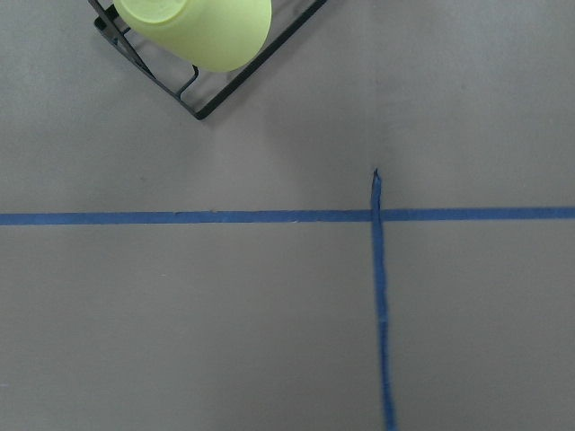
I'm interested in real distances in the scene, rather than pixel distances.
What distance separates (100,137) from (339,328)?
26.2 cm

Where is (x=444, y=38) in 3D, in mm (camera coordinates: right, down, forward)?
(137, -158, 366)

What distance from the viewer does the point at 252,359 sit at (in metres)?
0.333

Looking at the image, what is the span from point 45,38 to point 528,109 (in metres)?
0.436

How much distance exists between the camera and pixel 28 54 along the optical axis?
1.260 ft

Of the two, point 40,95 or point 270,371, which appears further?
point 40,95

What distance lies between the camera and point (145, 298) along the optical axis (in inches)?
13.55

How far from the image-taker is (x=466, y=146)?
35.0 cm

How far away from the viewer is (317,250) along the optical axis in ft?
1.125

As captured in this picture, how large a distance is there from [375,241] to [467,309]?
0.088m

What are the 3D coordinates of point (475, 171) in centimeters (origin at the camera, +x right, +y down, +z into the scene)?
(15.6, -3.9, 34.7)

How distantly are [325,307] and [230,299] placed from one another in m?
0.078

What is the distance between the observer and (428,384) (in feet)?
1.060

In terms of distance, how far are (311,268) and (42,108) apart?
28.0 cm

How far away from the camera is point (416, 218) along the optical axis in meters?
0.343

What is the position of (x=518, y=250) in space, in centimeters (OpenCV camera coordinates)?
(18.5, 2.6, 33.5)

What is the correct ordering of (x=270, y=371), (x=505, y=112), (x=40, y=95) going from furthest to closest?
1. (x=40, y=95)
2. (x=505, y=112)
3. (x=270, y=371)

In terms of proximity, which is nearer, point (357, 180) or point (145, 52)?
point (357, 180)

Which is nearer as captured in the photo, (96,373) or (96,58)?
(96,373)

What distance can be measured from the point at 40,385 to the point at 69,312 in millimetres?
62

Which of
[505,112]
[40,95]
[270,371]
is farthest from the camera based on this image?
[40,95]

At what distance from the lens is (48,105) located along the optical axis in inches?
14.76

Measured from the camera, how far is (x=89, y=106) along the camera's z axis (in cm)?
37.3
